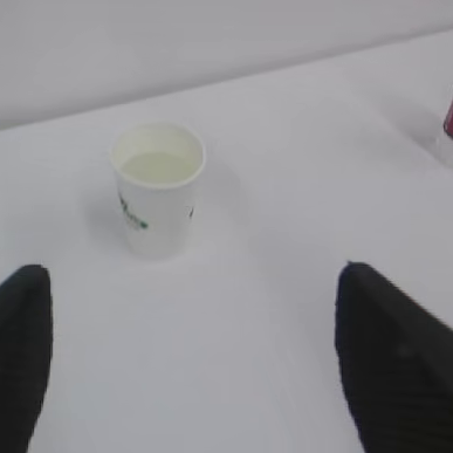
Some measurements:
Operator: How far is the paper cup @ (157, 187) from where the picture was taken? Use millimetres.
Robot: 450 mm
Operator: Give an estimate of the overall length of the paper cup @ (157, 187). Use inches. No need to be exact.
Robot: 5 in
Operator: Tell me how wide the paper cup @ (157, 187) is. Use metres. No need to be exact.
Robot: 0.07 m
